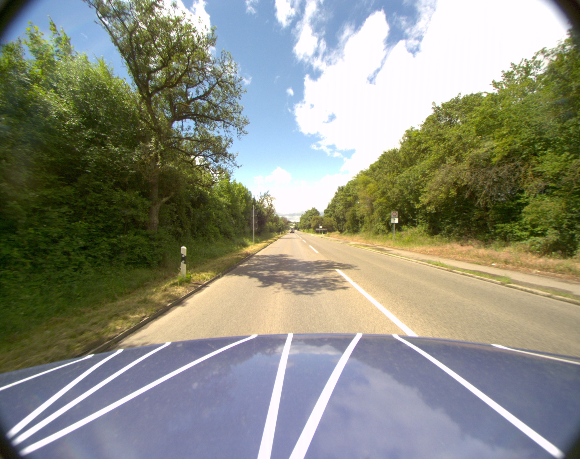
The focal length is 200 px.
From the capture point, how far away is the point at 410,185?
14574mm

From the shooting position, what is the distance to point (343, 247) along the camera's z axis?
1860cm

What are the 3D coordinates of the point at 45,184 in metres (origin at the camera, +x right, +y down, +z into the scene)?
(-6.87, -1.32, 5.69)

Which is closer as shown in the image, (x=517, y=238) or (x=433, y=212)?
(x=517, y=238)

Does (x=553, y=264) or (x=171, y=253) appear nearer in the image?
(x=553, y=264)

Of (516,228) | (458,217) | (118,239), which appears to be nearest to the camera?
(118,239)

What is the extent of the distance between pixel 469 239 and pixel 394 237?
759cm

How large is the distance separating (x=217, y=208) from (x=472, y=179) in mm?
17974

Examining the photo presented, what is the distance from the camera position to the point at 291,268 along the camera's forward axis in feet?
28.9

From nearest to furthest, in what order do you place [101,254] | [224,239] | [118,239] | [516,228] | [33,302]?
[33,302] → [101,254] → [118,239] → [516,228] → [224,239]

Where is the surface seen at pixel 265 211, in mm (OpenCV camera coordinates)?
(-5924, -4603, 47247)

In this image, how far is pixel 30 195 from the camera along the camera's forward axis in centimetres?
558

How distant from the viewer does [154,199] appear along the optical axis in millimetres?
8191

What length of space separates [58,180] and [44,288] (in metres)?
4.10

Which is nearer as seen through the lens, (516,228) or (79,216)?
(79,216)

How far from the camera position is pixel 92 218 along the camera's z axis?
22.0ft

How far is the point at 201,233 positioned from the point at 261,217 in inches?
939

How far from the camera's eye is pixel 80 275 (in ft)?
18.3

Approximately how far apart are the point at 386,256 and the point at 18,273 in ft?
48.1

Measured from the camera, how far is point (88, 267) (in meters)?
6.07

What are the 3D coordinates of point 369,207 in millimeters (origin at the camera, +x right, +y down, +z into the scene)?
(10045, -3068, 26132)

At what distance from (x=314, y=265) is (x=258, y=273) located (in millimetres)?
2630

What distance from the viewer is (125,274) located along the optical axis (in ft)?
23.1
